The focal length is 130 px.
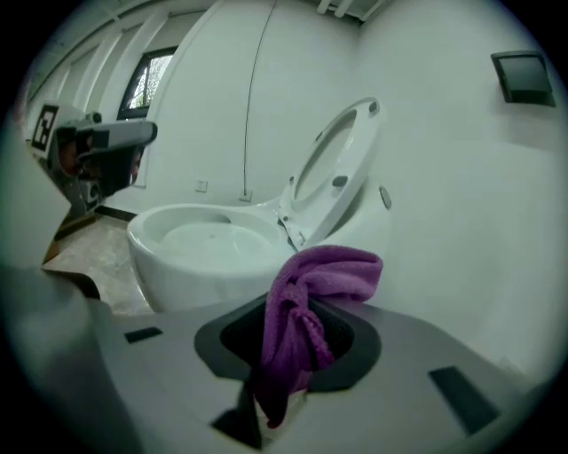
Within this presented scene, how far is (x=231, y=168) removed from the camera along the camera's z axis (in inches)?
33.75

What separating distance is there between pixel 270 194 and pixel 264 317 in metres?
0.947

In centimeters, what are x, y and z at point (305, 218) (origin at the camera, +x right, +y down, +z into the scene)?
(3.5, -1.5, 27.8)

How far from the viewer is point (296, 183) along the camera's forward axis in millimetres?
445

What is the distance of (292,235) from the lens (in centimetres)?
28.5

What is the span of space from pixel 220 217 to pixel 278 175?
0.597 meters

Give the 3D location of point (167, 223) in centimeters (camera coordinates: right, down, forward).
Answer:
(-36.3, -0.5, 31.8)

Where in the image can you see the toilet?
(204, 257)

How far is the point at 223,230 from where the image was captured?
0.472 metres

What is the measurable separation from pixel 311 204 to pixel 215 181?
0.866m

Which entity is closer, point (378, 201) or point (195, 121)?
point (378, 201)

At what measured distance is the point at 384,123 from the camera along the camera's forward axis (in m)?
0.161

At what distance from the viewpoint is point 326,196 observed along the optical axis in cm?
23.0

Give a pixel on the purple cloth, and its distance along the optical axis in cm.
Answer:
(287, 332), 7.7 cm

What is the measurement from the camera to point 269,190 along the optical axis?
0.960 meters

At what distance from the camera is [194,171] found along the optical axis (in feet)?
2.661

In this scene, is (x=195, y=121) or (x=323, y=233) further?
(x=195, y=121)

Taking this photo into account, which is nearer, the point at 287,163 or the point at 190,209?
the point at 190,209

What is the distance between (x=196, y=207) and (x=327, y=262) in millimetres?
468
